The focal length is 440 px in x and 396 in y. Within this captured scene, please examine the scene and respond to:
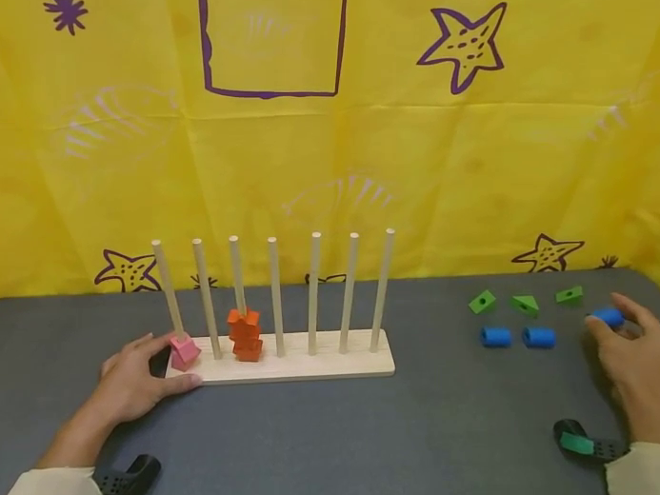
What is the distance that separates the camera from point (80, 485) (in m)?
0.390

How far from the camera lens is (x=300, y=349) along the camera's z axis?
57.5 cm

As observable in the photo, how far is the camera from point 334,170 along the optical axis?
1.783 ft

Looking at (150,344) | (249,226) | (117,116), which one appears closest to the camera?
(117,116)

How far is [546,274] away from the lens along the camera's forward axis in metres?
0.734

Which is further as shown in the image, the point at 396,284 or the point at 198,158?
the point at 396,284

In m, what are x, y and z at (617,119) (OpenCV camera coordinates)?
(0.344, -0.172, 0.546)

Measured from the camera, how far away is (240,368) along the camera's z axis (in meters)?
0.551

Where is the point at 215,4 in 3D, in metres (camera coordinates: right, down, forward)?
(-0.110, -0.259, 0.398)

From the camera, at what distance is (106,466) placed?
0.456 m

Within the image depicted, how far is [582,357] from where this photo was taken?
1.953 ft

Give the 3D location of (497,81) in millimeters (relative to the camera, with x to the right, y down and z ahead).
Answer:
(192, -212, 508)

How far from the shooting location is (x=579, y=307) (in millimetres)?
673

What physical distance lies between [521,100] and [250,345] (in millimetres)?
453

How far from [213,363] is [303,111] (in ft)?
1.166

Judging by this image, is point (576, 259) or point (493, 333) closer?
point (493, 333)

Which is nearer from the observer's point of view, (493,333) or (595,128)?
(595,128)

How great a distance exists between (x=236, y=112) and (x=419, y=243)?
0.348 meters

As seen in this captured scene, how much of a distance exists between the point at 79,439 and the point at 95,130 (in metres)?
0.355

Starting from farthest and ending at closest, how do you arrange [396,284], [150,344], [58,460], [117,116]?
[396,284], [150,344], [117,116], [58,460]

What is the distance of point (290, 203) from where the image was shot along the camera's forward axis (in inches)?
22.37

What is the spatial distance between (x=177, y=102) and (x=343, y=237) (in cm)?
29.7

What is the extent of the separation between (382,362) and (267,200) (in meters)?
0.267
